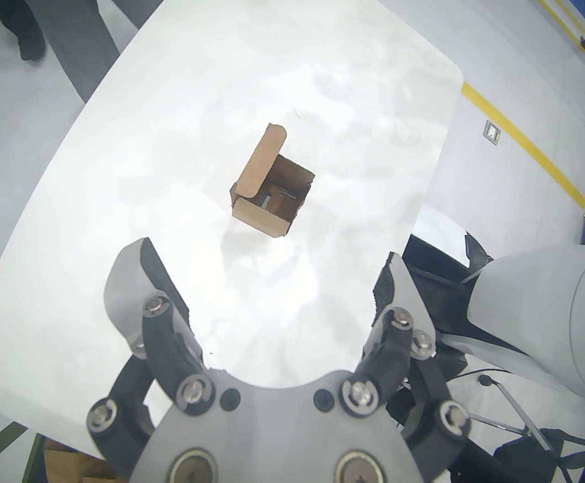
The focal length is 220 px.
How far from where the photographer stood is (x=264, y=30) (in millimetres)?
371

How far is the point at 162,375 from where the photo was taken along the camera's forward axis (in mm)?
61

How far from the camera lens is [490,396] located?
3.988 ft

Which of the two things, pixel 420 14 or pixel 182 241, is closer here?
pixel 182 241

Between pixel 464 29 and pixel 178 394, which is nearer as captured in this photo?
pixel 178 394

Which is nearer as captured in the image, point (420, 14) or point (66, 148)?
point (66, 148)

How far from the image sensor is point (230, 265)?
13.77 inches

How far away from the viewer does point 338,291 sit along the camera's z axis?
39.1 cm

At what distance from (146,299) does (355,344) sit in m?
0.41

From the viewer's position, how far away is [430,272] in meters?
0.77

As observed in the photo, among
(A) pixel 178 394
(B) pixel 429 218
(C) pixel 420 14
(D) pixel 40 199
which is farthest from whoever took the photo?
(C) pixel 420 14

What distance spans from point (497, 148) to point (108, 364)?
6.518ft

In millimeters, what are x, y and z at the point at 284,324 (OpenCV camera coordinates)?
(7, 133, 367)

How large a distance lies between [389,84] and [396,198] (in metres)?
0.23

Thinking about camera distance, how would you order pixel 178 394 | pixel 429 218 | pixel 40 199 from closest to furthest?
1. pixel 178 394
2. pixel 40 199
3. pixel 429 218

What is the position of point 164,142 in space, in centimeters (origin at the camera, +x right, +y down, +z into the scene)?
(-17.8, -16.0, 33.2)

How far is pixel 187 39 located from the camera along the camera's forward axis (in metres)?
0.34

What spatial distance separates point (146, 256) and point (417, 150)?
1.714 ft

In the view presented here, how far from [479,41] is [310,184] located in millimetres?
2048

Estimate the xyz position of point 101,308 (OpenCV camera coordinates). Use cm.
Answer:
(-26.1, 9.2, 30.7)

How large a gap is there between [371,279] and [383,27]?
0.53 metres

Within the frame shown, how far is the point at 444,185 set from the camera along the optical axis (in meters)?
1.17

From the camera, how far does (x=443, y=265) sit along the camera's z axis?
0.74 metres
